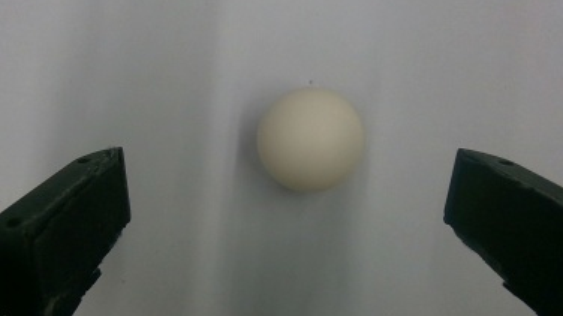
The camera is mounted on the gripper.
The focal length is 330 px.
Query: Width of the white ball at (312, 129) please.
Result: 3.9 cm
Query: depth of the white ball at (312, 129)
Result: 11.1 cm
